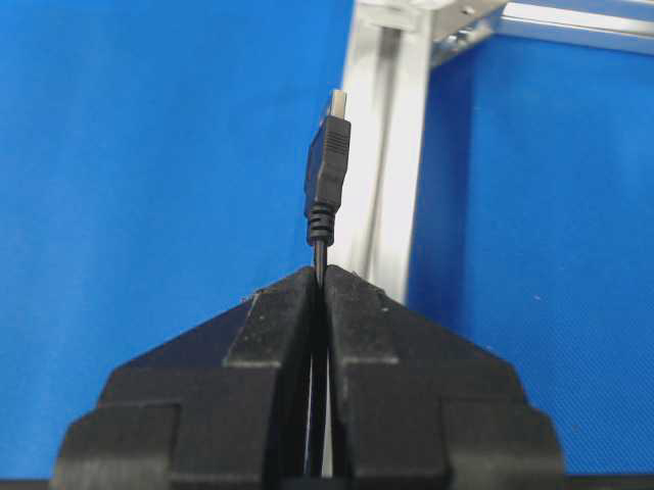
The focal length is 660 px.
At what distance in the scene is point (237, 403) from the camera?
83 millimetres

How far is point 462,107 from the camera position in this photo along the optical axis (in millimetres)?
259

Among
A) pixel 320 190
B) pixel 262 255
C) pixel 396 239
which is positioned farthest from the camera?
pixel 262 255

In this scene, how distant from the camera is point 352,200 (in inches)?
8.43

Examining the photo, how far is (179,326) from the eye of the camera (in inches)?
8.61

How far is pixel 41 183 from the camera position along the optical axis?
0.237 meters

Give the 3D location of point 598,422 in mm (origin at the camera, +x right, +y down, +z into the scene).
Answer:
(89, 54, 215)

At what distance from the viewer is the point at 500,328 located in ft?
0.740

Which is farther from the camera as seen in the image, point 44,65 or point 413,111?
point 44,65

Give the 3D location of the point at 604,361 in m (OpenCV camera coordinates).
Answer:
(0.095, 0.036, 0.223)

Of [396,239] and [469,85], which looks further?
[469,85]

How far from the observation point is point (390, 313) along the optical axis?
11.8 cm

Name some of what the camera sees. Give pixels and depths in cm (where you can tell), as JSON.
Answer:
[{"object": "wire", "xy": [327, 189]}, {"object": "silver bar", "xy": [383, 152], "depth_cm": 22.1}]

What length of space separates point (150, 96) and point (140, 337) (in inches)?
3.75

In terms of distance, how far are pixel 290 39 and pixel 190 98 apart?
48mm

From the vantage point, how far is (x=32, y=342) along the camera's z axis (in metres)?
0.214

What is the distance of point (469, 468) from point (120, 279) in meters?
0.171

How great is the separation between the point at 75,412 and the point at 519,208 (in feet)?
0.550
